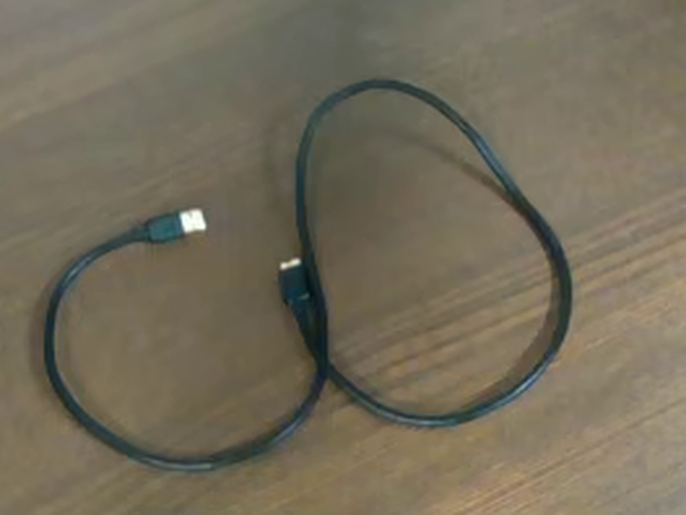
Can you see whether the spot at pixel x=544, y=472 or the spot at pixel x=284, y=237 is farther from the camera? The spot at pixel x=284, y=237.
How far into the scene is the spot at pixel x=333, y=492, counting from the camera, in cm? 41.2 centimetres.
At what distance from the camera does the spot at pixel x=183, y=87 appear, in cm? 54.1 centimetres.
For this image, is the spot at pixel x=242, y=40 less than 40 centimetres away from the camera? No.
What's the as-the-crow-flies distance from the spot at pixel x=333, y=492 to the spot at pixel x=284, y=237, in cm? 14.8 centimetres.
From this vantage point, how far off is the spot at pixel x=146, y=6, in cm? 57.6 centimetres.
